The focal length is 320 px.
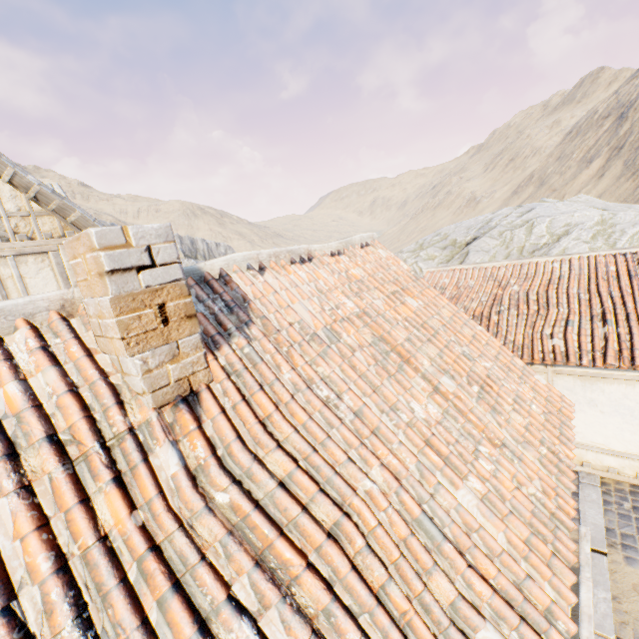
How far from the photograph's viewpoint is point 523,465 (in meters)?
3.39

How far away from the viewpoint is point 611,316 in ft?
21.6

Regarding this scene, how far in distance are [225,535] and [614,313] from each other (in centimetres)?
831

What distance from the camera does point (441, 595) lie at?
2.15 metres

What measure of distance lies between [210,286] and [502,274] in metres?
8.94

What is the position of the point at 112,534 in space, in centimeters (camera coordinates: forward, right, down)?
(166, -108, 112)

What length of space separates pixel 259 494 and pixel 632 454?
8.43 meters

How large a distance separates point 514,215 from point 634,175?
27072 millimetres

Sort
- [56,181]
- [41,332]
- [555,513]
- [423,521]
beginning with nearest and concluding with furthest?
[41,332] → [423,521] → [555,513] → [56,181]

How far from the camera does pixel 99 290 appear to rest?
204cm

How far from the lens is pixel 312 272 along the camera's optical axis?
170 inches

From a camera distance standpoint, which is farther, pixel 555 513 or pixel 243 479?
pixel 555 513

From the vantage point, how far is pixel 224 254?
53188 mm

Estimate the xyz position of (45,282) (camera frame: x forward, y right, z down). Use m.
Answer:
(6.60, -5.66, -0.77)

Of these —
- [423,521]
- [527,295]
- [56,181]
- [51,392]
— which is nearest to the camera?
[51,392]

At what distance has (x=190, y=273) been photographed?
10.4 ft

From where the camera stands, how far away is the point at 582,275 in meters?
7.93

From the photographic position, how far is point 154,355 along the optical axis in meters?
2.14

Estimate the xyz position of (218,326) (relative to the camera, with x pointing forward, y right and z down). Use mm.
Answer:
(2945, -934, 69)

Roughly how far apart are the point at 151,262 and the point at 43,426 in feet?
3.71

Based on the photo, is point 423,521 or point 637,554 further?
point 637,554

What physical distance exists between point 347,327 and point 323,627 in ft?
8.49

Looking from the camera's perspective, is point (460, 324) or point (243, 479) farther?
point (460, 324)
